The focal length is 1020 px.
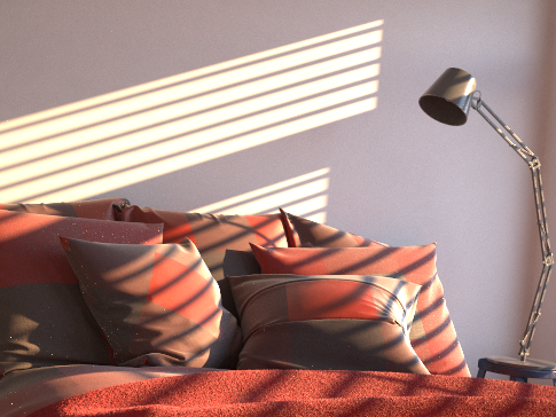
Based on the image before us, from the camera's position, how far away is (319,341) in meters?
3.09

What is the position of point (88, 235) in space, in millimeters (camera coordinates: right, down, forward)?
(-623, 89, 3306)

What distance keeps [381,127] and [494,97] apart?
0.59m

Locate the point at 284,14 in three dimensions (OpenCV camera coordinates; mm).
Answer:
(26, -789, 4160)

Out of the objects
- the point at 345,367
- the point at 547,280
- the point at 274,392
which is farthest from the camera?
the point at 547,280

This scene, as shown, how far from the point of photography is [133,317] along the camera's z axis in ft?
9.92

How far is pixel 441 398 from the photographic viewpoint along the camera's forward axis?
2165 mm

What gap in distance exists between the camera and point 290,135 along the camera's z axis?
4.18 metres

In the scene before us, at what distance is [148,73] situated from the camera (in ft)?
12.9

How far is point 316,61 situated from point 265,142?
409 mm

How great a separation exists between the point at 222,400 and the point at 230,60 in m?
2.08

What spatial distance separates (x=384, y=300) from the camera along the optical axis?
10.8 ft

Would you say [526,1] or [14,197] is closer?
[14,197]

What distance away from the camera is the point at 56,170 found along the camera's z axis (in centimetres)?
379

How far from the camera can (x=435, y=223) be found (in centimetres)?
448

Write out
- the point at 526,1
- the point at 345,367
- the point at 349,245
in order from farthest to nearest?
the point at 526,1, the point at 349,245, the point at 345,367

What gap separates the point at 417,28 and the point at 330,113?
558 mm

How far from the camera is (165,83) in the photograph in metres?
3.96

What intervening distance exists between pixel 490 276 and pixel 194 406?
2.65 meters

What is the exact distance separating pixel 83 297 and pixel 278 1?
64.3 inches

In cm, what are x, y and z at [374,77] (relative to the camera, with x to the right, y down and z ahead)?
(40, -55, 433)

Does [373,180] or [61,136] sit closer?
[61,136]
